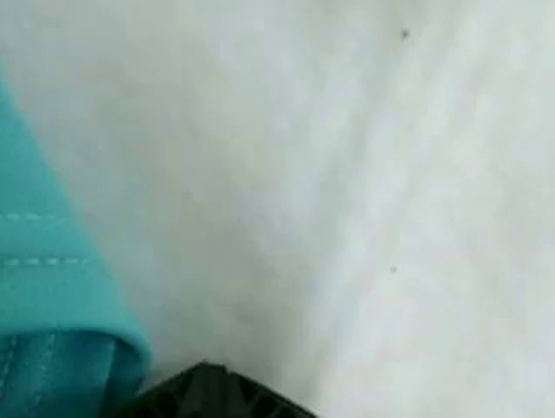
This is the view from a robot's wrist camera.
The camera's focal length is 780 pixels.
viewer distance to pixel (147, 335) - 13cm
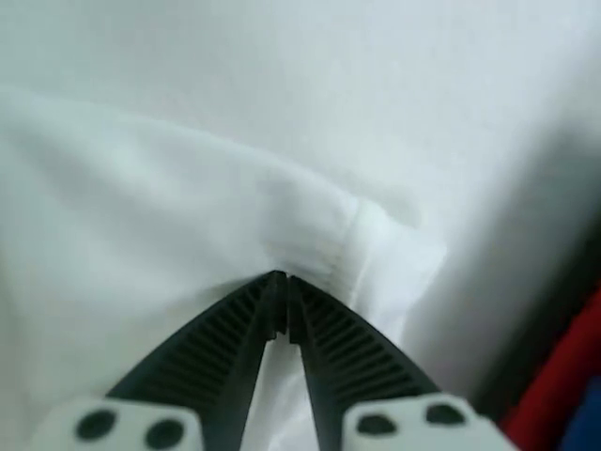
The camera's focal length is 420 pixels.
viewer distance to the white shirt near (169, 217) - 11cm
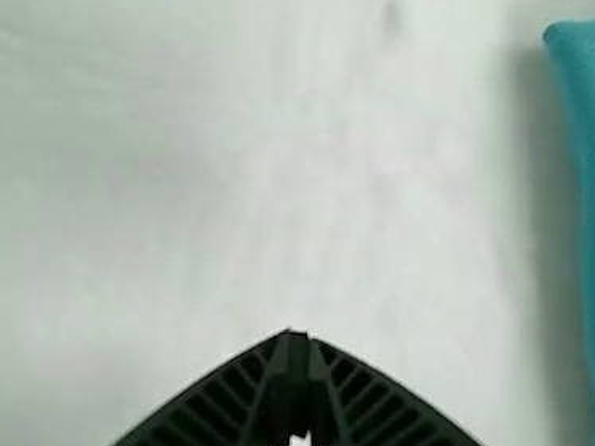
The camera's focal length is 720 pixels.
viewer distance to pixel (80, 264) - 19cm
